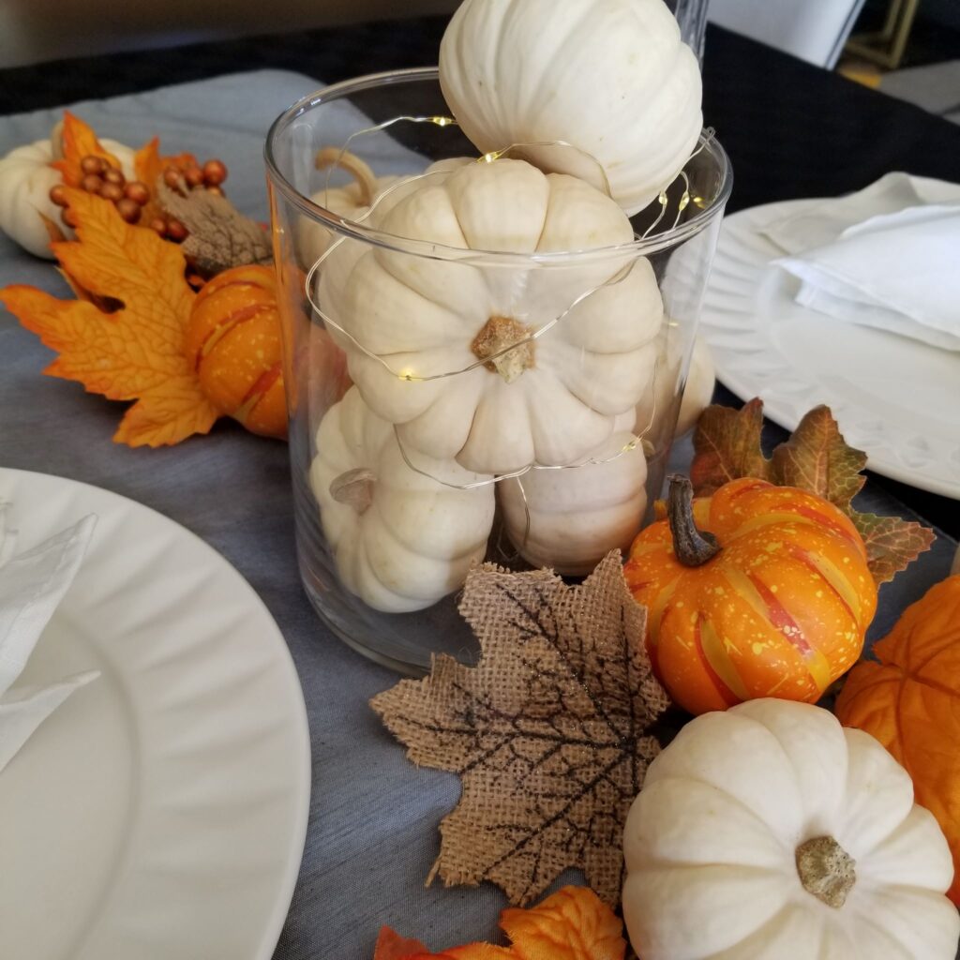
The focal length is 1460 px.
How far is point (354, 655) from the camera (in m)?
0.557
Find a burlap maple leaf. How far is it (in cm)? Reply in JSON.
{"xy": [537, 730], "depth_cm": 50.5}
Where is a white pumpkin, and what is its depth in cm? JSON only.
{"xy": [495, 318], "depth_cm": 47.0}
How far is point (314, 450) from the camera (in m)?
0.554
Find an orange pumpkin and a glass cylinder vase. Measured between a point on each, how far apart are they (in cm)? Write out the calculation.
Orange pumpkin: pixel (751, 594), depth ≈ 49.5 cm
Glass cylinder vase: pixel (468, 356), depth ≈ 47.8 cm
Gap in the image plane ≈ 12.5 cm
Depth gap = 49.5 − 47.8 = 1.7 cm
Straight-line distance = √(gap in the image plane² + depth gap²) = √(12.5² + 1.7²) = 12.6 cm
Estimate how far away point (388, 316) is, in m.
0.468
